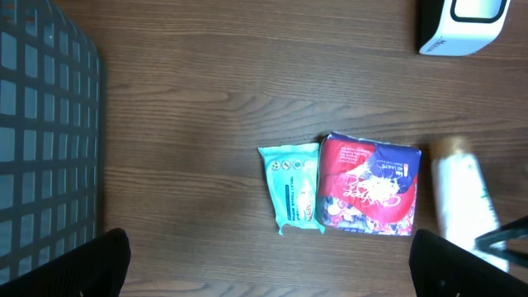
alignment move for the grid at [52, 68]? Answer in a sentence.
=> To center the grid at [52, 68] on the tool axis, the gripper moves 207 mm left and 29 mm up.
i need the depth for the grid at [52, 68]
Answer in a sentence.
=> The grid at [52, 68] has a depth from the camera of 258 mm.
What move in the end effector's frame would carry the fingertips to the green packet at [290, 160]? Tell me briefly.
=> Shift 36 mm right, 108 mm down and 262 mm forward.
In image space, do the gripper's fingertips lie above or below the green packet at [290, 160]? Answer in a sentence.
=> In the 2D image, the gripper's fingertips are below the green packet at [290, 160].
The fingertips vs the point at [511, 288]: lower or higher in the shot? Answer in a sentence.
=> The fingertips are higher in the shot.
